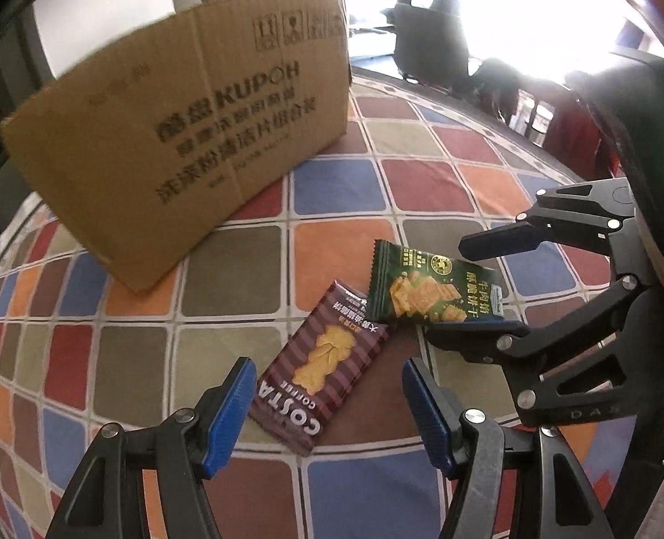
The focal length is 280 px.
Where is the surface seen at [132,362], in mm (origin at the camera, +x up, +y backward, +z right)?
(-58, -138, -130)

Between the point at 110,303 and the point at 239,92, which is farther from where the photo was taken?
the point at 110,303

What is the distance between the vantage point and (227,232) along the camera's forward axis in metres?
0.190

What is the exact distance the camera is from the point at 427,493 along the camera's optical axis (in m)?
0.102

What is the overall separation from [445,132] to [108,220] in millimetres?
320

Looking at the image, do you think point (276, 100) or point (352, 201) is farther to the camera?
point (352, 201)

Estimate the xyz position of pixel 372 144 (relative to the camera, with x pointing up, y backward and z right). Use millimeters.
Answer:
(122, -246, 39)

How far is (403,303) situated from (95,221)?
0.169m

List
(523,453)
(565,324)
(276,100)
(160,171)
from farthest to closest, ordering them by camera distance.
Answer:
1. (276,100)
2. (160,171)
3. (565,324)
4. (523,453)

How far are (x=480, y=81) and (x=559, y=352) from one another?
2.083 feet

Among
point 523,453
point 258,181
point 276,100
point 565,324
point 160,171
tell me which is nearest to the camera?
point 523,453

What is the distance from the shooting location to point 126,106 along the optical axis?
0.083 m

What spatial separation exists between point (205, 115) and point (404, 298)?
149 millimetres

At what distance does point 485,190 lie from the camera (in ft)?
0.710

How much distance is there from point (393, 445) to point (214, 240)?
174 millimetres

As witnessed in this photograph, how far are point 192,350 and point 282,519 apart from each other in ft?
0.358

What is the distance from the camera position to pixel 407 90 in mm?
330

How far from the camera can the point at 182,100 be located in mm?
106

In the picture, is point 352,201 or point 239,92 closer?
point 239,92

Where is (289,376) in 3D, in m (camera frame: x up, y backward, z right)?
(-0.054, -0.130, -0.021)

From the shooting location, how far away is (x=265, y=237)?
0.611 feet

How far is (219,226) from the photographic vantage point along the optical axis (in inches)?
7.56

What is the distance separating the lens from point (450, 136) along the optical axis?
26.3 cm
